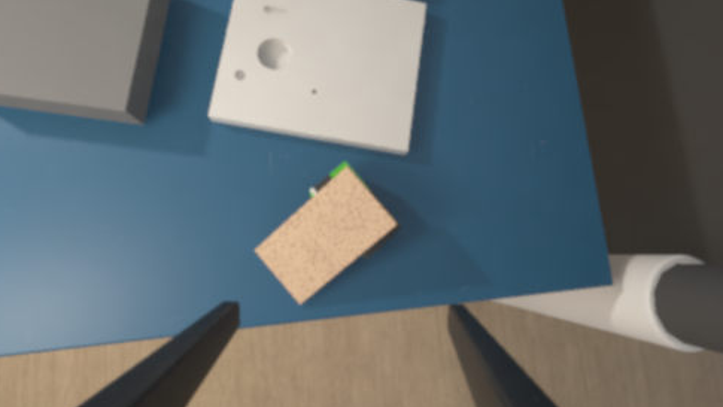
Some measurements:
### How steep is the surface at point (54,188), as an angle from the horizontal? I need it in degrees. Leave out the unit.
0

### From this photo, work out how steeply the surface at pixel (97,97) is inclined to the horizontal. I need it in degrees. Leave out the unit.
0

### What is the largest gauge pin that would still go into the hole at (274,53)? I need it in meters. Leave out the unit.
0.031

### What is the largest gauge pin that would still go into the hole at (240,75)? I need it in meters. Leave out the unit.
0.010

